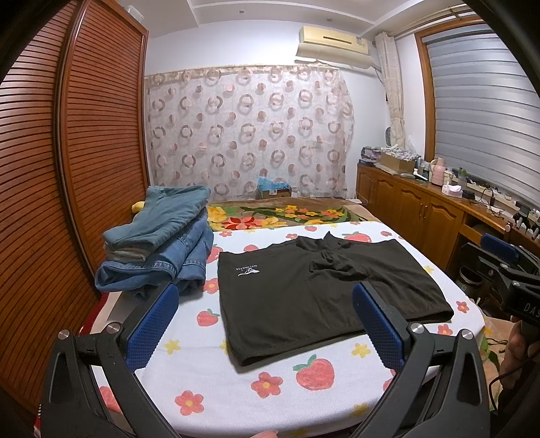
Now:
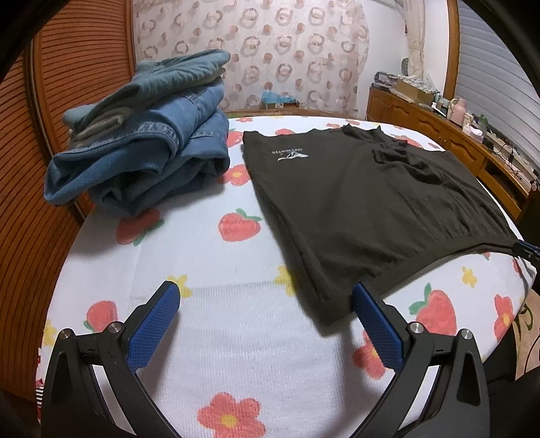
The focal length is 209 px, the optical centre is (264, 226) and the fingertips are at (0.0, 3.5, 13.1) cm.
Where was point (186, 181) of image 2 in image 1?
[181, 290]
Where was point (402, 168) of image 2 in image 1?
[326, 275]
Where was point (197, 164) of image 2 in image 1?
[186, 282]
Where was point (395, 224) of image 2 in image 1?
[300, 319]
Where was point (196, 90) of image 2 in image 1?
[186, 228]
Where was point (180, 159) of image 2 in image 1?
[177, 279]
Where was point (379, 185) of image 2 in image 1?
[303, 291]
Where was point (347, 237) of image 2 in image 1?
[262, 328]
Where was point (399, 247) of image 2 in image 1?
[295, 334]
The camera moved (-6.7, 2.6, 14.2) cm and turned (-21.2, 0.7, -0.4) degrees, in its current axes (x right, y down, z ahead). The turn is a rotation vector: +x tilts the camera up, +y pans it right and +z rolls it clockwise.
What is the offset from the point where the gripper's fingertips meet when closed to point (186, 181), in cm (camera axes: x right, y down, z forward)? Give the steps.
Match in image 1: (181, 290)
Lens distortion: too large to triangulate
Estimated depth ≈ 17.5 cm
Right of the camera ≈ -7.0 cm
Down from the camera ≈ -4.0 cm
Offset = (right, down, depth) - fingertips = (-7.0, -4.0, 17.5) - (0.0, 3.5, 13.1) = (-7.0, -7.5, 4.4) cm
Would the fingertips close on that exact spot? no
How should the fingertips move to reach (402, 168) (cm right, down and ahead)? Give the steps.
Match in image 1: (326, 275)
Lens distortion: too large to triangulate
Estimated depth ≈ 20.8 cm
Right of the camera ≈ 16.8 cm
Down from the camera ≈ -7.1 cm
Offset = (right, down, depth) - fingertips = (16.8, -7.1, 20.8) - (0.0, 3.5, 13.1) = (16.8, -10.6, 7.7) cm
Would the fingertips close on that exact spot? no
